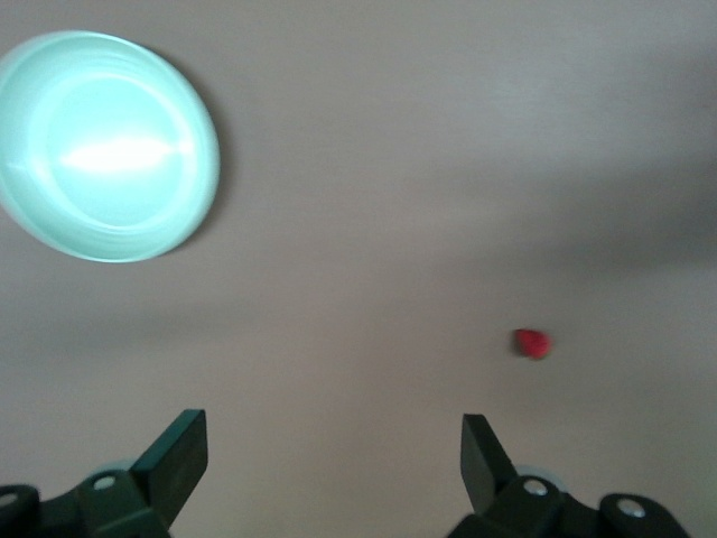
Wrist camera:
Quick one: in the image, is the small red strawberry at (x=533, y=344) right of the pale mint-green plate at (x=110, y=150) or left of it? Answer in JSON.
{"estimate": "right"}
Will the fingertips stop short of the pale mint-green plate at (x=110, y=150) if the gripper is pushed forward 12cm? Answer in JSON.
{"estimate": true}
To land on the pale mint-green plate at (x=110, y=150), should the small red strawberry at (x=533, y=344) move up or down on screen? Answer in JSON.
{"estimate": "up"}
